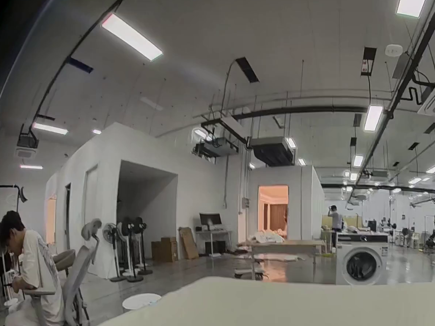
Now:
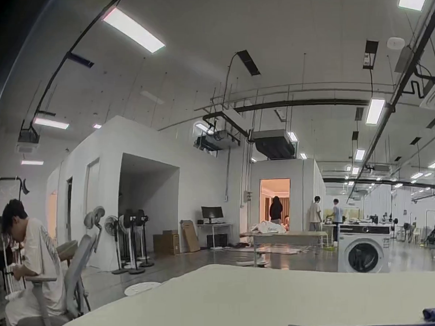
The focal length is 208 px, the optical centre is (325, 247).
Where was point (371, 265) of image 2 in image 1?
[369, 273]
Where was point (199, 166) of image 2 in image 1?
[197, 173]
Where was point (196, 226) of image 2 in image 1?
[195, 233]
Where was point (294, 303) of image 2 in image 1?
[293, 320]
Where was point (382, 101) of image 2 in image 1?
[380, 107]
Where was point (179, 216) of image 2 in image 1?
[177, 223]
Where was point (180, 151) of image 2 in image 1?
[178, 158]
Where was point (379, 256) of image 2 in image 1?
[377, 265]
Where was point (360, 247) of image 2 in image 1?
[358, 255]
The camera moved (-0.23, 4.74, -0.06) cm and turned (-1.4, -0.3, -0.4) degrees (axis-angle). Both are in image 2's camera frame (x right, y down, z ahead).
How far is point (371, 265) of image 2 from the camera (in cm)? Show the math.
Same point in image 1: (369, 273)
Lens distortion: small
Without the rotation = (369, 273) rotated by (1.4, 0.3, 0.4) degrees = (370, 268)
Parallax in y = 268 - 265 = 3 px, too small to triangulate
Depth ≈ 240.8 cm
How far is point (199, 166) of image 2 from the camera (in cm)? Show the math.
Same point in image 1: (197, 173)
Lens distortion: too large to triangulate
Depth ≈ 524.0 cm
